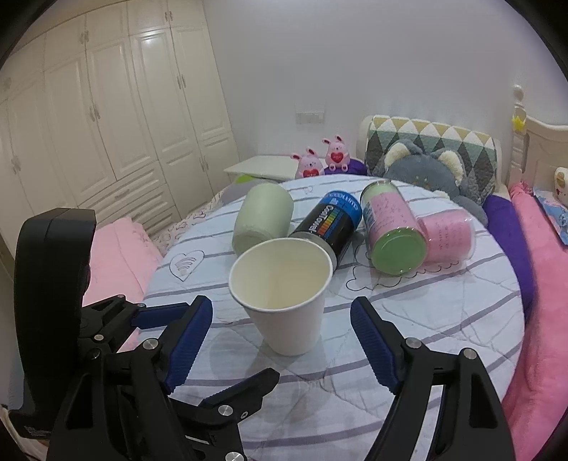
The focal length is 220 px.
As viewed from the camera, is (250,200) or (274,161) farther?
(274,161)

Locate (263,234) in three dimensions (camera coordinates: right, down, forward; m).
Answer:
(-0.023, 0.005, 0.254)

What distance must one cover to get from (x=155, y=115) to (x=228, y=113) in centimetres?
70.4

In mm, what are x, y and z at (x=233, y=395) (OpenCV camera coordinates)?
(-24, 79, 83)

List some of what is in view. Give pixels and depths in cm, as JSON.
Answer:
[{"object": "green lid", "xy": [392, 233], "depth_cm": 20.3}, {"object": "pink cylinder", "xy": [449, 233], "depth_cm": 19.9}, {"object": "pale green cylinder", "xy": [263, 219], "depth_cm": 27.0}, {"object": "black-and-blue can", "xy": [327, 223], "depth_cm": 24.0}]

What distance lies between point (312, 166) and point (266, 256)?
0.651 m

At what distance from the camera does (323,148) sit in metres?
1.416

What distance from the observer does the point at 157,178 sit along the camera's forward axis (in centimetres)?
154.7

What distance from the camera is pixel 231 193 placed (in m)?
1.321

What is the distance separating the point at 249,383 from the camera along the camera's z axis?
0.096 metres

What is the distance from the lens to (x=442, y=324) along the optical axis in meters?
0.158

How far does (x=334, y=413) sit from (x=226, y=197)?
4.304 feet

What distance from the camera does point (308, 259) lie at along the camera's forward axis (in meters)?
0.169

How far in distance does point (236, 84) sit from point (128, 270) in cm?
167.1

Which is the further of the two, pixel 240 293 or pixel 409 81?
pixel 409 81

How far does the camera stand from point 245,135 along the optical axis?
6.083ft

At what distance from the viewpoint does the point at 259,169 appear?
58.97 inches

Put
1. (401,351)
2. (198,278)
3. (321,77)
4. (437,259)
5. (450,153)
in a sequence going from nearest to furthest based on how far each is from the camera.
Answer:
(401,351) < (437,259) < (198,278) < (450,153) < (321,77)
